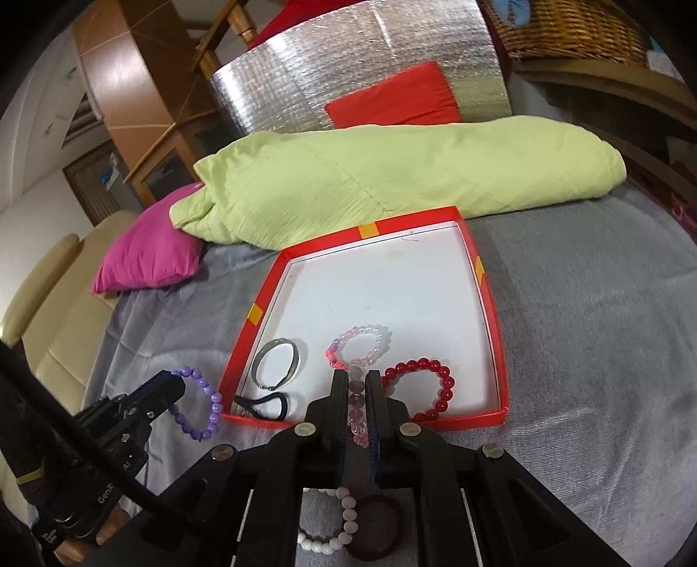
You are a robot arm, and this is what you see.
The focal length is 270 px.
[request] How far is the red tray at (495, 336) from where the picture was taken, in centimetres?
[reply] That's 18.4 cm.
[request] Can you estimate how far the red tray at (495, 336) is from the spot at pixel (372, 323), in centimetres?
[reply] About 12.2 cm apart.
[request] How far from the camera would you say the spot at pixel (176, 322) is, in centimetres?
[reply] I'd say 48.1 cm.
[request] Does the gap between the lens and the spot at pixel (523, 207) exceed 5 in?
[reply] yep
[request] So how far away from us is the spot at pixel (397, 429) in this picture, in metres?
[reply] Depth: 0.081 m.
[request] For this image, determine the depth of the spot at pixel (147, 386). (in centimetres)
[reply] 14.9 cm or so.
